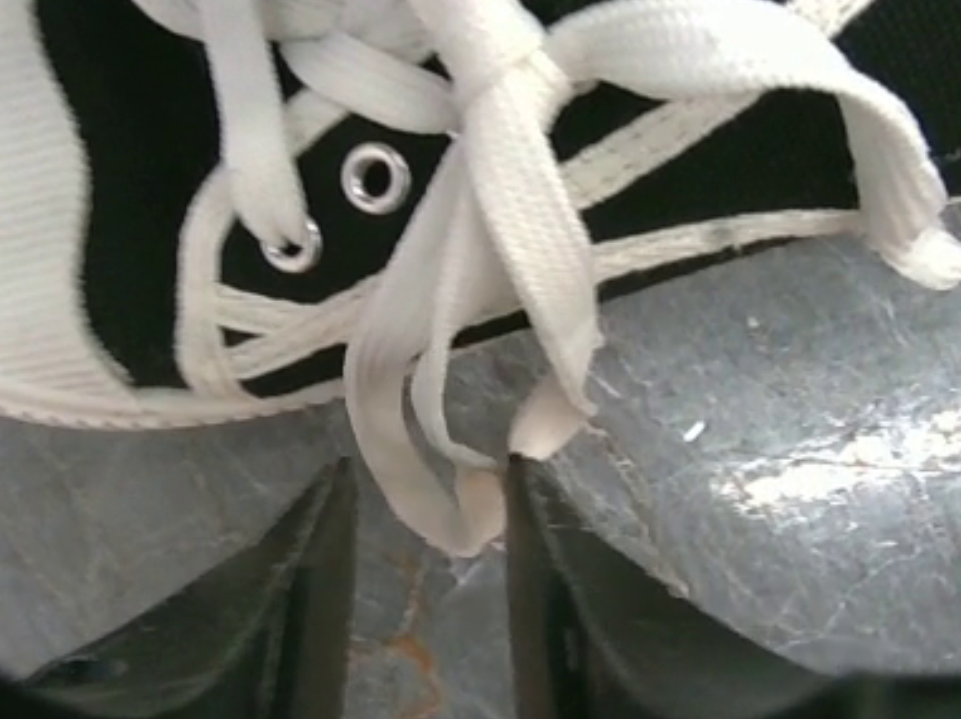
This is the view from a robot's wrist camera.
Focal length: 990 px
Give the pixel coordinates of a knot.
(490, 69)
